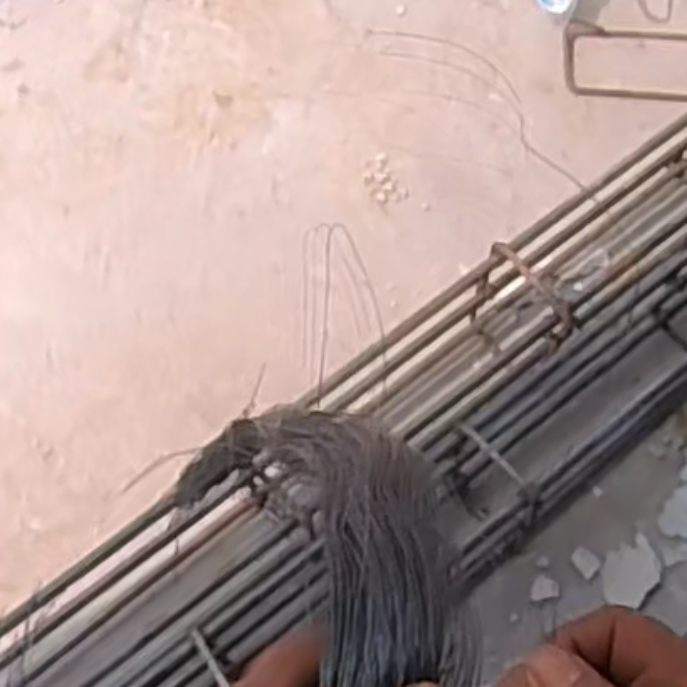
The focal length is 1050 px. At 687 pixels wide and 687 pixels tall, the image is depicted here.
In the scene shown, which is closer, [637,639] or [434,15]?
[637,639]

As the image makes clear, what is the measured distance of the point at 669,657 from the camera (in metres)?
0.314

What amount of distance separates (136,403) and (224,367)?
81mm

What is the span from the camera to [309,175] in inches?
40.95

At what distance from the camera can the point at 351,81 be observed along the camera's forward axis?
109.2cm

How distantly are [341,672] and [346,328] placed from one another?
62.6 cm

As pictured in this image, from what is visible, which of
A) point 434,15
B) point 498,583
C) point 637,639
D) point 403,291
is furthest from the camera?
point 434,15

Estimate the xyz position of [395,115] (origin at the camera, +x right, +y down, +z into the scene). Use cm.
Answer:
(5.4, -23.1, 106.9)

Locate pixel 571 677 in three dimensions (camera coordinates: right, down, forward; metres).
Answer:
(0.069, 0.101, 0.312)

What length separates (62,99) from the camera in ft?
3.652

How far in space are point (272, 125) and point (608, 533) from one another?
52.2 cm

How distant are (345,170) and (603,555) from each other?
0.446 meters

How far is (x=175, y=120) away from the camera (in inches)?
42.72

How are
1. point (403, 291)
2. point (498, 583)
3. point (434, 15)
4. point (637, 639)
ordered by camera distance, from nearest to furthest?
1. point (637, 639)
2. point (498, 583)
3. point (403, 291)
4. point (434, 15)

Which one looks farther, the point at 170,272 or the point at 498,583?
the point at 170,272

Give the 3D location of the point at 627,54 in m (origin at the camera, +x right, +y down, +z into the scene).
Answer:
(0.300, -0.305, 1.089)

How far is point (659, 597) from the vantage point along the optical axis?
82.9cm

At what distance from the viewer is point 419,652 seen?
13.47 inches

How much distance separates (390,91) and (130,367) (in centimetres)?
38.4

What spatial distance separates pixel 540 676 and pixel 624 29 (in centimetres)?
93.1

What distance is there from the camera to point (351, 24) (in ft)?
3.689

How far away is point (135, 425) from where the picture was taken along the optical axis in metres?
0.937

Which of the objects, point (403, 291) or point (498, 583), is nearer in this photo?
point (498, 583)
